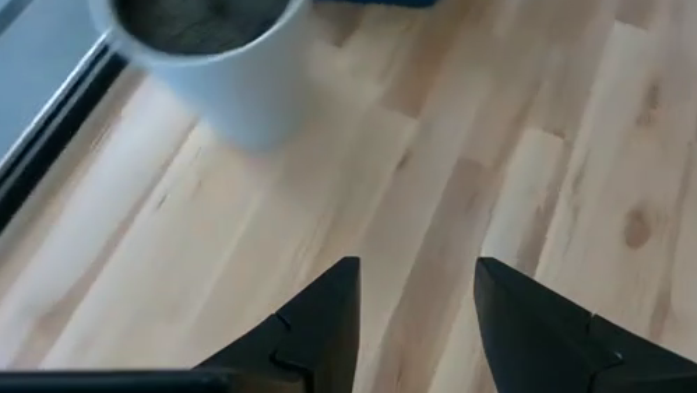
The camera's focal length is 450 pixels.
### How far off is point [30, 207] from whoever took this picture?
40 centimeters.

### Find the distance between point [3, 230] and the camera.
39 centimeters.

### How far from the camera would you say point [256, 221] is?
37 centimeters.

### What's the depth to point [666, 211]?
34 centimeters.

